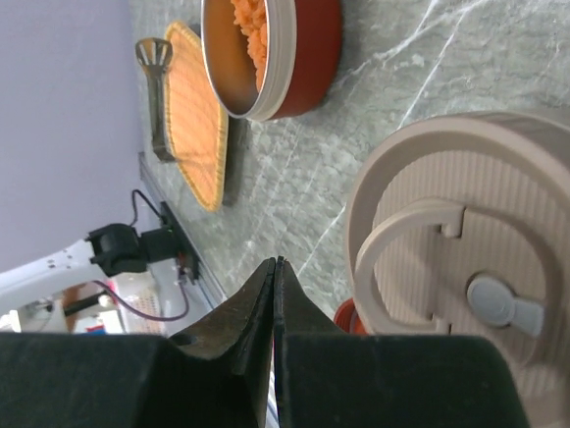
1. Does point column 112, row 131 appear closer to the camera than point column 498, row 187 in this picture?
No
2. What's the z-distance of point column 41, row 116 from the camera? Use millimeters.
That's 782 millimetres.
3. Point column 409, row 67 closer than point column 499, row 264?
No
